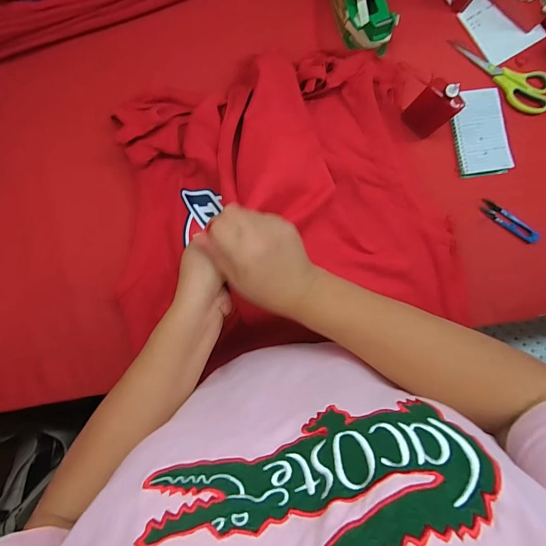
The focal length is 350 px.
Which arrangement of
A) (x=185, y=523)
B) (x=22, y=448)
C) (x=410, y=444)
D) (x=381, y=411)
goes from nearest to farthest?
(x=185, y=523) < (x=410, y=444) < (x=381, y=411) < (x=22, y=448)

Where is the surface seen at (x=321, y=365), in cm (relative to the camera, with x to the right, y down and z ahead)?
(4.9, 9.2, 37.0)

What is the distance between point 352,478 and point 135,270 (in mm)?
416

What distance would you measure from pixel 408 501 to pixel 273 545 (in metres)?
0.074

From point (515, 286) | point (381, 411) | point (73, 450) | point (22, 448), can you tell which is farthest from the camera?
point (22, 448)

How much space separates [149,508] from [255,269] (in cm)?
20.2

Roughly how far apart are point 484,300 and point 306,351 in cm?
33.0

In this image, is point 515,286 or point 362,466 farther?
point 515,286

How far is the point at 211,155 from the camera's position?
1.610 feet

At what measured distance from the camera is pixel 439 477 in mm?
206

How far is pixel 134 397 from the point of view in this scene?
34.8 centimetres

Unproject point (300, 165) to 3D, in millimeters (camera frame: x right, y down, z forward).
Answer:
(34, -139, 443)

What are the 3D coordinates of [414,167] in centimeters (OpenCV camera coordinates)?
(21.9, -16.7, 55.0)

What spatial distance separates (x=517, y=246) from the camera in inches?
23.34

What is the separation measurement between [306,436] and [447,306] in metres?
0.374

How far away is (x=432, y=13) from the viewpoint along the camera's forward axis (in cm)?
58.0

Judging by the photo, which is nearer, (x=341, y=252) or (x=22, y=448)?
(x=341, y=252)

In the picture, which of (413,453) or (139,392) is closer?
(413,453)

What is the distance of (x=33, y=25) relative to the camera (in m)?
0.506

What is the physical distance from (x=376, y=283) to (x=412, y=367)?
20.1 cm

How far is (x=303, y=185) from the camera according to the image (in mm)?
451

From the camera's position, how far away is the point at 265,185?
430 millimetres

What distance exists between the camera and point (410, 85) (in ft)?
1.836
